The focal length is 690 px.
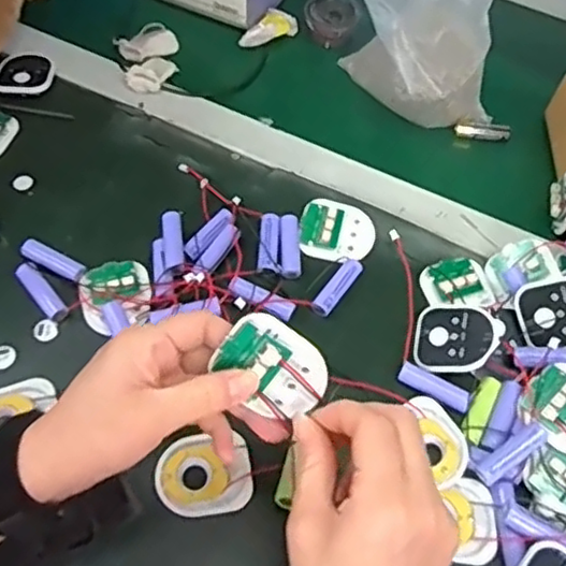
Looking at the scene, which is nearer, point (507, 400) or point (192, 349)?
point (192, 349)

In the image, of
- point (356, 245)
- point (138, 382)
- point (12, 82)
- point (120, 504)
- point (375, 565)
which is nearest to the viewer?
point (375, 565)

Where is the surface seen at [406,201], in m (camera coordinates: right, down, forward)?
(0.100, -0.067, 0.556)

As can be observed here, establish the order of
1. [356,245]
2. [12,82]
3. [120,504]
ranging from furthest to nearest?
[12,82], [356,245], [120,504]

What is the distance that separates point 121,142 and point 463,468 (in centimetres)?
36.8

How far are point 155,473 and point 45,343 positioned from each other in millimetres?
124

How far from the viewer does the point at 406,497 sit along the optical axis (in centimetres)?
30.9

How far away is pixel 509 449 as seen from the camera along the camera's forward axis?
44.1 cm

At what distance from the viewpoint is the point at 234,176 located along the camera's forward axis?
0.56 meters

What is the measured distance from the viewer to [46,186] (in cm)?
55.5

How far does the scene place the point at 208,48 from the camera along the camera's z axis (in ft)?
2.25

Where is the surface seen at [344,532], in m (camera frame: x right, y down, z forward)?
(0.026, 0.107, 0.309)

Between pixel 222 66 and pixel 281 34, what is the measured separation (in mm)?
69

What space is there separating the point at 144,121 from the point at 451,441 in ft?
1.18

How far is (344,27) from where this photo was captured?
0.64m

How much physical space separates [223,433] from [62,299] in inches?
7.51

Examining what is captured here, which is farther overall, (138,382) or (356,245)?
(356,245)

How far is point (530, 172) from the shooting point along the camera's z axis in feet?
2.21

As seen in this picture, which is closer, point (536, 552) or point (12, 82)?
point (536, 552)

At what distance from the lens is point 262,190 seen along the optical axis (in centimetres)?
55.5

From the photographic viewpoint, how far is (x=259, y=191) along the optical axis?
555mm

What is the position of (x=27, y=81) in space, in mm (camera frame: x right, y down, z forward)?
(-226, -178, 594)

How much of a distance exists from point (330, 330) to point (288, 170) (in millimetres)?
142
